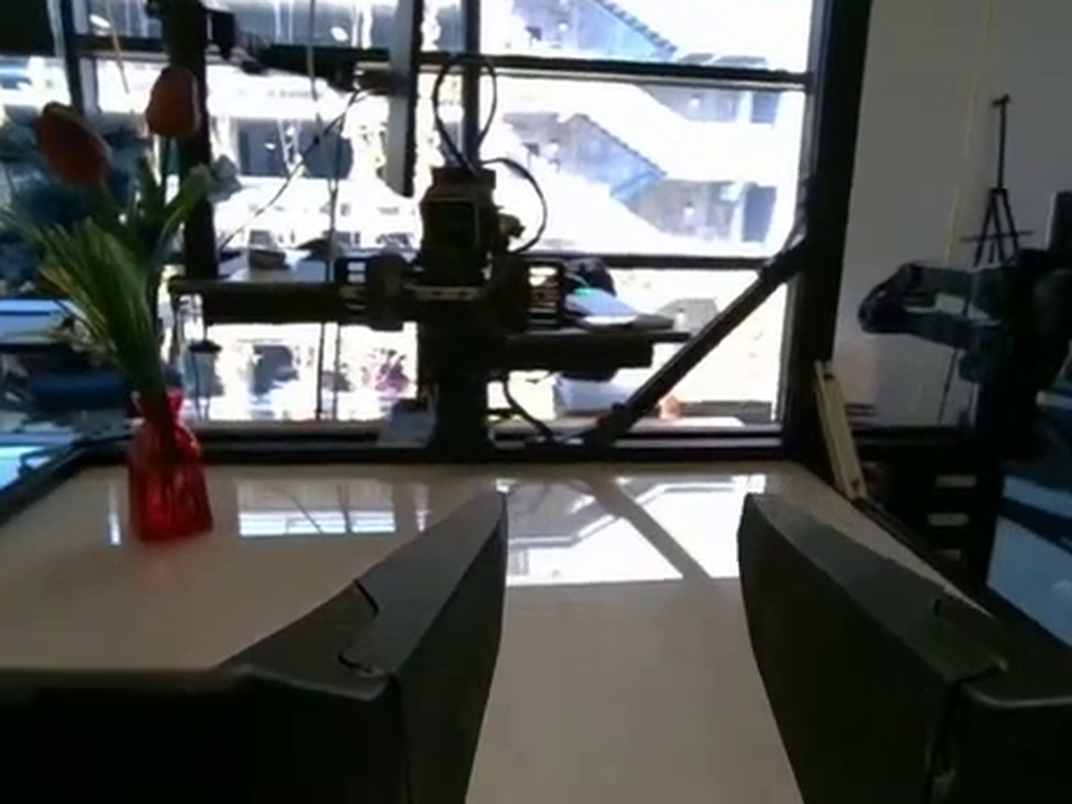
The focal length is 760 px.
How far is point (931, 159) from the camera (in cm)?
320.3
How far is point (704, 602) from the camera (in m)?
0.521
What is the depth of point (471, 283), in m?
0.590
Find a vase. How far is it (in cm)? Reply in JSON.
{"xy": [166, 490], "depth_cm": 58.9}
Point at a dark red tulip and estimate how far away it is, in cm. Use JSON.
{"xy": [73, 147], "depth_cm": 45.1}
